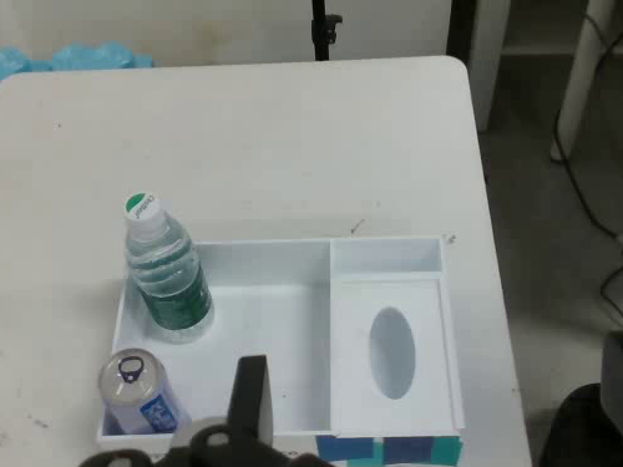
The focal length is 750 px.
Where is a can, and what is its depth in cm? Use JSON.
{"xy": [141, 395], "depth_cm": 57.0}
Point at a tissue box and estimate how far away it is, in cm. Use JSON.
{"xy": [391, 354], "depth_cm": 64.4}
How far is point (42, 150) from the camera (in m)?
0.897
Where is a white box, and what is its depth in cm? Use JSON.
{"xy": [287, 259], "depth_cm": 72.6}
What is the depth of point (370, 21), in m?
1.384
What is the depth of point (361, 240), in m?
0.701
